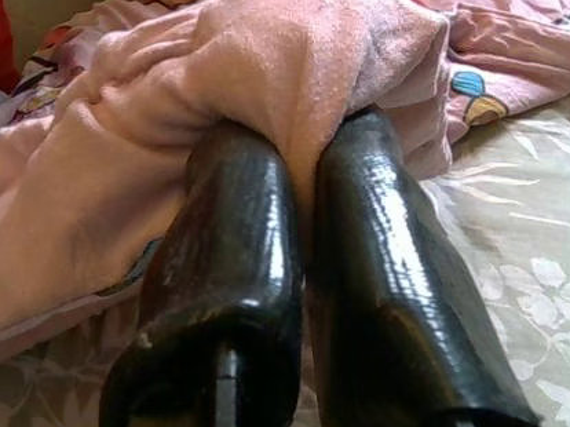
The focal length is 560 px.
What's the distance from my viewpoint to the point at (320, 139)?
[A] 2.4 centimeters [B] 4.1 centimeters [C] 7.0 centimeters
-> C
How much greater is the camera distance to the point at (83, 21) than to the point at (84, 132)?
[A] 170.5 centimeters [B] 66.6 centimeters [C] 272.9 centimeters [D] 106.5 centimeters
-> B
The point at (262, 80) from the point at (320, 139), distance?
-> 1.2 centimeters
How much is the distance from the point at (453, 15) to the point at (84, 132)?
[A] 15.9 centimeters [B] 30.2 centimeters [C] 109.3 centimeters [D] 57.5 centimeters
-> D
